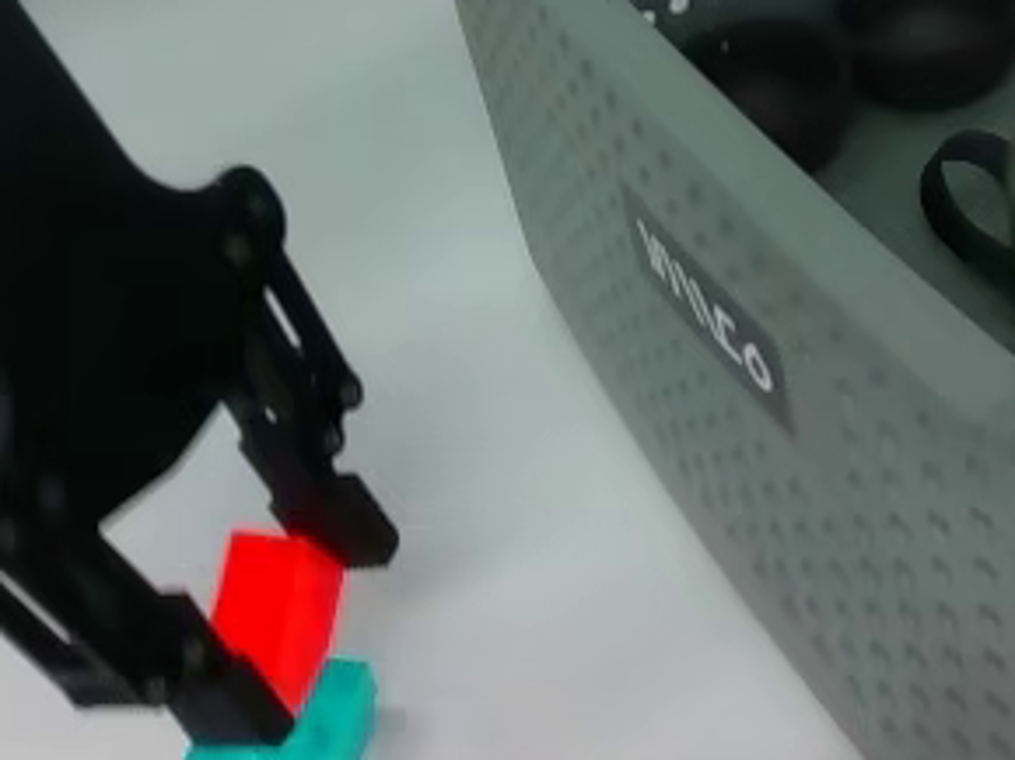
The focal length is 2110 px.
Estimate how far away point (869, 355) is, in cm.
28.0
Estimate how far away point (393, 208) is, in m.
0.548
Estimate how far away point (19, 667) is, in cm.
45.8
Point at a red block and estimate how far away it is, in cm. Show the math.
Position in the image: (278, 607)
Edges: (260, 673), (292, 533)
Size in the image = √((292 − 260)² + (673 − 533)²) = 144 px
Physical size ≈ 2.5 cm
Distance = focal length × physical size ÷ size in the image = 2110 × 2.5 ÷ 144 = 36.6 cm
